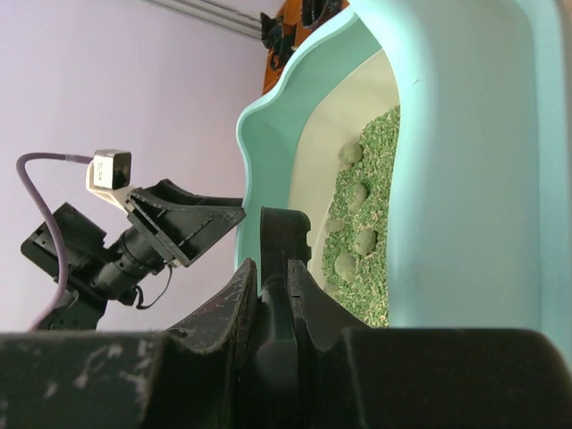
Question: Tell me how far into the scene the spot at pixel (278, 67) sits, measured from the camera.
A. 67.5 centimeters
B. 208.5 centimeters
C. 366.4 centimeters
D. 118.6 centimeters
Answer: A. 67.5 centimeters

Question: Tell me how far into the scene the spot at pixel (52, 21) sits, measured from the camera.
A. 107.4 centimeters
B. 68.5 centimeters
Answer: B. 68.5 centimeters

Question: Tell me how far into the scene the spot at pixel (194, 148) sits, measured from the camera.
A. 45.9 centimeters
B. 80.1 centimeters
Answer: B. 80.1 centimeters

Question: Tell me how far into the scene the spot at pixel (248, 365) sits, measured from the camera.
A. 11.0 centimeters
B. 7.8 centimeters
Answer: B. 7.8 centimeters

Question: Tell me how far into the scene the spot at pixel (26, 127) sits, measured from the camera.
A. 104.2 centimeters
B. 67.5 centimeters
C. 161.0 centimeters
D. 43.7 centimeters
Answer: B. 67.5 centimeters

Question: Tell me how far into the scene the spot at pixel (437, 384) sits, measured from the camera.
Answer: 3.2 centimeters.

